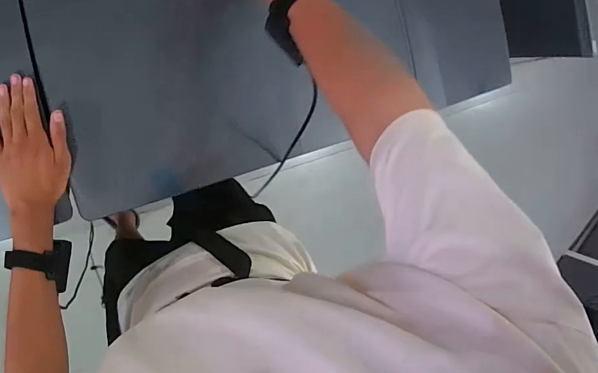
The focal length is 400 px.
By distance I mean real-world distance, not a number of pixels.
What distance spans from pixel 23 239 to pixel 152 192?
186 millimetres

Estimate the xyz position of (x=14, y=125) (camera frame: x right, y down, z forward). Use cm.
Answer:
(-32.9, -7.2, 37.9)

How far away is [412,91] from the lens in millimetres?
330

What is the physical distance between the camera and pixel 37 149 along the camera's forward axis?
0.392 metres

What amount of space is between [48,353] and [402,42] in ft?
2.386

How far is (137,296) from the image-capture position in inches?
20.20

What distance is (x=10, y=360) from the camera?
1.033 ft

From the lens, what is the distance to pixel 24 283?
1.175 ft

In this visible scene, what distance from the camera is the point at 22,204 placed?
0.385m

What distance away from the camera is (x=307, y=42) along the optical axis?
0.375 m

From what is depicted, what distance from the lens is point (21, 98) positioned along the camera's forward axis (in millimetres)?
382

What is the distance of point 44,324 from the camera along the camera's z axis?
358 millimetres

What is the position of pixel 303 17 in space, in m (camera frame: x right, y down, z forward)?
(0.011, -0.164, 0.371)

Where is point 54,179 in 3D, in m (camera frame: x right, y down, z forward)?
(-0.286, -0.006, 0.411)
